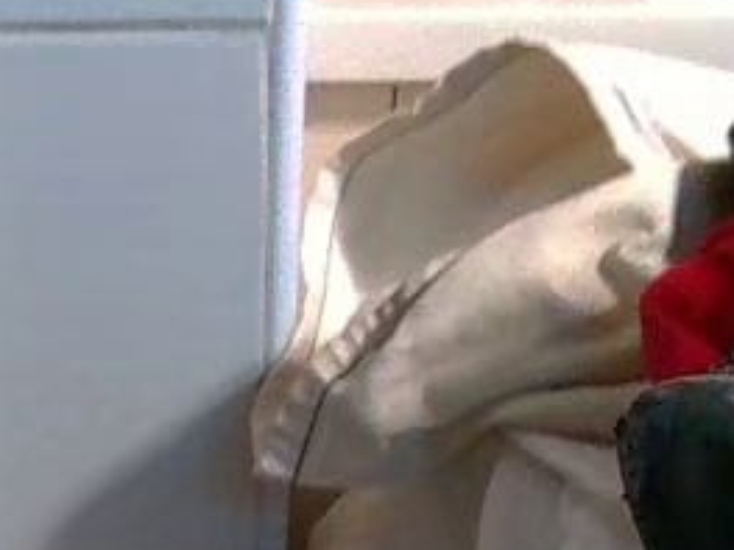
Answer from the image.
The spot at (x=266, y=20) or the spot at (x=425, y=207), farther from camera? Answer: the spot at (x=425, y=207)
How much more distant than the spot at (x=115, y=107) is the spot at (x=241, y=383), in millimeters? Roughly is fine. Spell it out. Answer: fifty-one millimetres
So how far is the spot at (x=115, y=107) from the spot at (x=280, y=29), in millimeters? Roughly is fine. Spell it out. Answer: fifty-one millimetres
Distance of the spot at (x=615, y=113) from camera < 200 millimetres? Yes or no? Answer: no
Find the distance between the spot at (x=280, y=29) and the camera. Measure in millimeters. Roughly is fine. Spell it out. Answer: three hundred twenty millimetres
